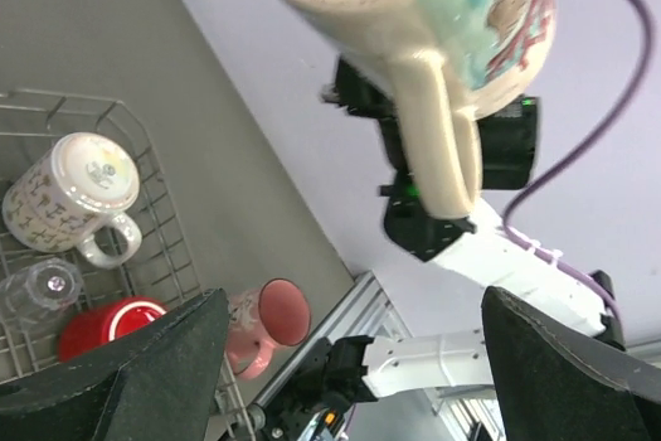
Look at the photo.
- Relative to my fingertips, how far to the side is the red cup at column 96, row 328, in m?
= left: 0.242
